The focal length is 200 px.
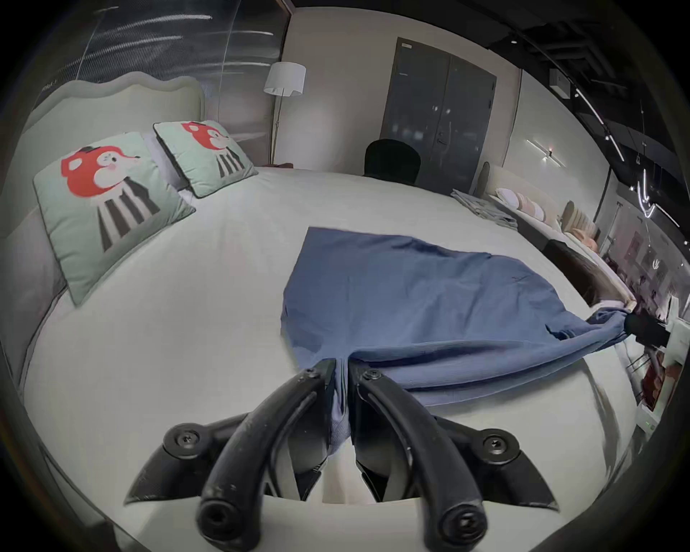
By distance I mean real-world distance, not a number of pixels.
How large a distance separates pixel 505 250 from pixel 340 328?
2.203ft

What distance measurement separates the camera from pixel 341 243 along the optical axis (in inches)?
14.97

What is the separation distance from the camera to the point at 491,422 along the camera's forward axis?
0.147 metres

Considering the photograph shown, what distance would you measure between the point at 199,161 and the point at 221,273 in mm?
590

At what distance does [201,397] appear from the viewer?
0.145 meters

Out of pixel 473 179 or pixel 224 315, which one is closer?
pixel 224 315

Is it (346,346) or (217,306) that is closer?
(346,346)

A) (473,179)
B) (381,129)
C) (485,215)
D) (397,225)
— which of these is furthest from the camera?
(473,179)

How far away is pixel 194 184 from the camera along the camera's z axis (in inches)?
21.33

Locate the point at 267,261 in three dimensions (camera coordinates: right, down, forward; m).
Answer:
(-0.133, -0.024, 0.331)

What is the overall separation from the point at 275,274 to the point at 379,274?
0.535 feet

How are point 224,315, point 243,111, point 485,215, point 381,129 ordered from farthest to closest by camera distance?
point 381,129 → point 243,111 → point 485,215 → point 224,315

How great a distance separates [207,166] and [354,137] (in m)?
2.106

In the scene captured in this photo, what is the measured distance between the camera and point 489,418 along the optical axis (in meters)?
0.151

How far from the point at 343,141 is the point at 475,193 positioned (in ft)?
6.513

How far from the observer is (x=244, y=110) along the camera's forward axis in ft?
4.386

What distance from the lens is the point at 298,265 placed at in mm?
320

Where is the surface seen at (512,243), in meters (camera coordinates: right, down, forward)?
(0.688, -0.131, 0.653)

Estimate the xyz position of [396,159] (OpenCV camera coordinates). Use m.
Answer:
(0.442, -1.001, 1.551)

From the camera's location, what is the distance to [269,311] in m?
0.248

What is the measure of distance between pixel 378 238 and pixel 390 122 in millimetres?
2446

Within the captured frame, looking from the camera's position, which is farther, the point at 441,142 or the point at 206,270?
the point at 441,142

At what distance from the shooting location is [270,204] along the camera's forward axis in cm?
54.2
